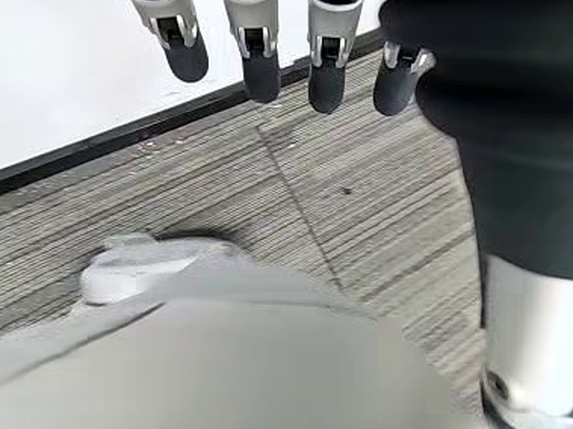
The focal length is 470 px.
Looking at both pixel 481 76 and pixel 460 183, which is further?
pixel 460 183

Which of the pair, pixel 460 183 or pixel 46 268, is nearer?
pixel 46 268

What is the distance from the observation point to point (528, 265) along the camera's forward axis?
2.57 inches

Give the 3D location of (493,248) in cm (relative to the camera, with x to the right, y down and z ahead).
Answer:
(3.1, 0.5, 7.0)

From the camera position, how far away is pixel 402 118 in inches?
28.10

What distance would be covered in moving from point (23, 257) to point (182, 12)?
48.4cm

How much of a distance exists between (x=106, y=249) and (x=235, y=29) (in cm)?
45.1

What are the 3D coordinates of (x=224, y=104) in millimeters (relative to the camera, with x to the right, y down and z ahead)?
(-82, -146, 627)

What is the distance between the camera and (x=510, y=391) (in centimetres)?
7.8

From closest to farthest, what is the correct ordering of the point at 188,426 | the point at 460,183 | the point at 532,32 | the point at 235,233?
the point at 532,32
the point at 188,426
the point at 235,233
the point at 460,183

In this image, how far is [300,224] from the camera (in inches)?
24.98

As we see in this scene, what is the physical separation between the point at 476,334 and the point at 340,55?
0.643 m

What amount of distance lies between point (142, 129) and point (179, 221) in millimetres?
122

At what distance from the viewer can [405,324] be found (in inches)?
26.09

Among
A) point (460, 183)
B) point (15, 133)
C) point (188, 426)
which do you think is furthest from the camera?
point (460, 183)

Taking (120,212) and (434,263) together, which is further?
(434,263)

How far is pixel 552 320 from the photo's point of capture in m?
0.067

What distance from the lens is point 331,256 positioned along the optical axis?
0.642 m

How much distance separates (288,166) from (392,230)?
17.9 centimetres

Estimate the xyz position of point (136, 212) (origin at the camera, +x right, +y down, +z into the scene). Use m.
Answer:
(-0.181, -0.003, 0.572)

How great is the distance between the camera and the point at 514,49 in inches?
2.08

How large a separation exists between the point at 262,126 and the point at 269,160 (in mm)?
49

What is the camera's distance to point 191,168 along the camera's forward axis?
601 mm
